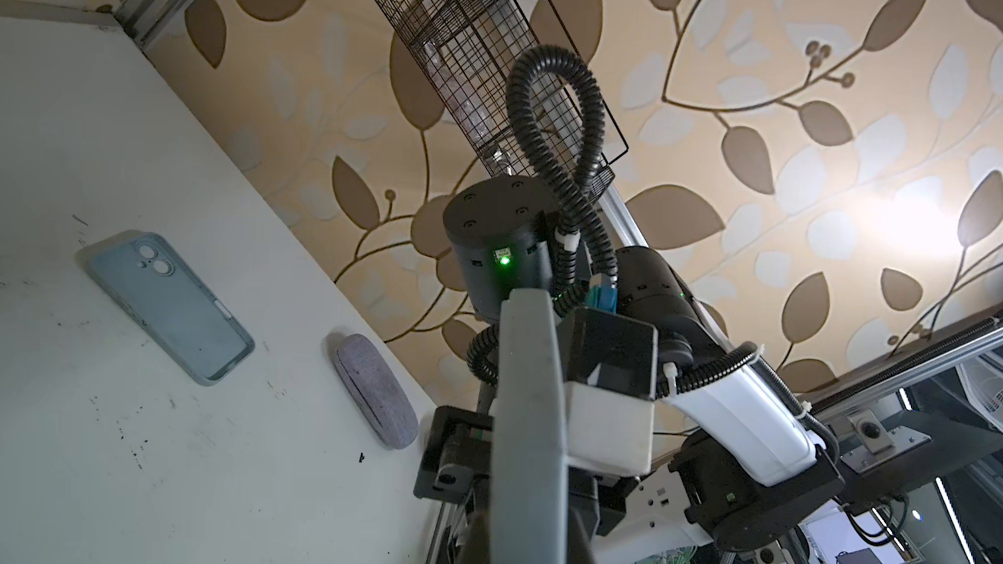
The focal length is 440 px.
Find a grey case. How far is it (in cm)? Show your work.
Location: (136, 269)
Opposite edges: (144, 329), (197, 277)
Apparent size = √((197 - 144)² + (329 - 277)²) = 74 px
Physical size ≈ 7.3 cm
Distance from the camera = focal length · physical size / apparent size = 440 · 7.3 / 74 = 43.4 cm
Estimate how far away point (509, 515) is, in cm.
6.4
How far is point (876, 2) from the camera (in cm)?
54.5
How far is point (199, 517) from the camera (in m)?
0.374
